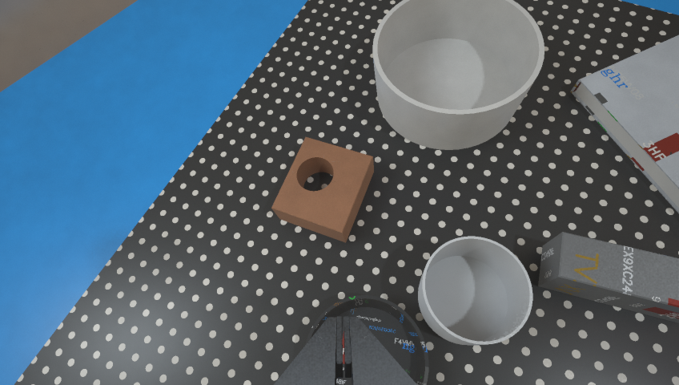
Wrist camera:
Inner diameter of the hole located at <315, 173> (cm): 2.7
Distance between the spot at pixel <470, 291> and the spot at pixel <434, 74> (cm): 18.3
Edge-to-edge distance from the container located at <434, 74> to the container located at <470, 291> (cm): 8.2
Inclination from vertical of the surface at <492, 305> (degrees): 90
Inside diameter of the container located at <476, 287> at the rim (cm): 5.7
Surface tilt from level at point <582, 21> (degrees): 0
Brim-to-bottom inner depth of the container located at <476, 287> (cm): 4.0
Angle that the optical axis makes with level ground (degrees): 66
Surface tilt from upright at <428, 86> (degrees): 90
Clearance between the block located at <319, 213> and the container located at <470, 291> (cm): 5.9
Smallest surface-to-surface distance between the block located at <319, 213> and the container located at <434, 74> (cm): 3.8
